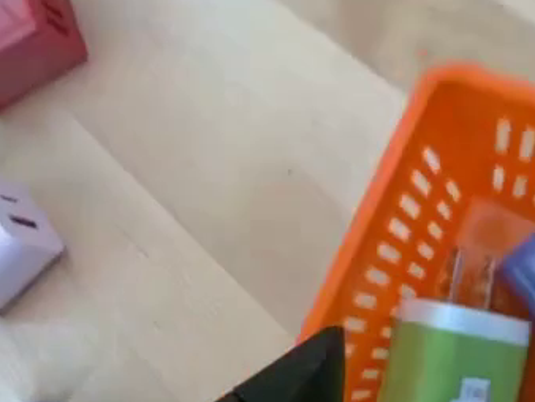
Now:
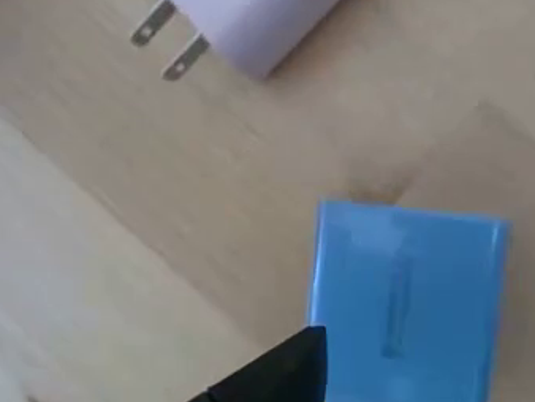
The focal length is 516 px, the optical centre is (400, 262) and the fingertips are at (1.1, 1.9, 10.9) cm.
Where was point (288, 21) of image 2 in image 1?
out of view
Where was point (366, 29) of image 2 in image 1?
[62, 288]
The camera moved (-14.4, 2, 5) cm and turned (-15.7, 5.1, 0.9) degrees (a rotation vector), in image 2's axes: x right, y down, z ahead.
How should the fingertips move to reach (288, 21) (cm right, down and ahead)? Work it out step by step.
Match in image 1: out of view, so can't triangulate
Estimated depth ≈ 12.4 cm
Right of the camera = (x - centre x) × depth / focal length = (288 - 400) × 12.4 / 516 = -2.7 cm
Down from the camera = (y - centre y) × depth / focal length = (21 - 262) × 12.4 / 516 = -5.8 cm
Offset = (right, down, depth) - fingertips = (-2.7, -5.8, 12.4) - (1.1, 1.9, 10.9) = (-3.8, -7.7, 1.5) cm
Is that point where the fingertips would close? no
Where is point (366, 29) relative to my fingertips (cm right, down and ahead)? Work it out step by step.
Match in image 1: (62, 288)
Lens distortion: small
With the camera's turn undone = (62, 288) rotated by (15.7, -5.1, -0.9) degrees = (-18, 148)
Disparity in x = -18 - 366 = -384 px
Pixels from centre = -18 - 400 = -418 px
Depth = (focal length × move right - pixels from centre × move ahead) / disparity = (516 × (-14.4) - (-418) × 5) / (-384) = (-7430.4 - (-2090)) / (-384) = -5340.4 / (-384) = 13.9 cm
Right of the camera = (x - centre x) × depth / focal length = (366 - 400) × 13.9 / 516 = -0.9 cm
Down from the camera = (y - centre y) × depth / focal length = (29 - 262) × 13.9 / 516 = -6.3 cm
Offset = (right, down, depth) - fingertips = (-0.9, -6.3, 13.9) - (1.1, 1.9, 10.9) = (-2.0, -8.2, 3.0) cm
Is that point where the fingertips would close? no
